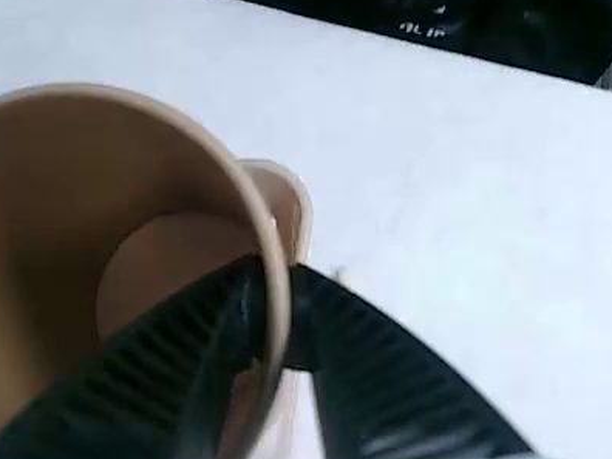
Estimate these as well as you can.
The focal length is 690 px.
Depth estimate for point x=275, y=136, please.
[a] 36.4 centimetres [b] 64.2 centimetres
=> [a]
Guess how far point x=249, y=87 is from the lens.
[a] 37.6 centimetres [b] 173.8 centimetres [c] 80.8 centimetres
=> [a]
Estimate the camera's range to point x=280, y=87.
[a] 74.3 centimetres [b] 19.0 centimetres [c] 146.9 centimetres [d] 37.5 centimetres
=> [d]
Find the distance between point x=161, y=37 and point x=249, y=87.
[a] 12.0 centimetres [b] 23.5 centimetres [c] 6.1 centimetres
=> [c]
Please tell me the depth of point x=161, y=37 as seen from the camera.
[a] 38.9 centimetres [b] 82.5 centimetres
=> [a]
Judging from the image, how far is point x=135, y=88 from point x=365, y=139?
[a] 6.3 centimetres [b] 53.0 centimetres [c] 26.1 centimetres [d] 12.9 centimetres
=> [d]
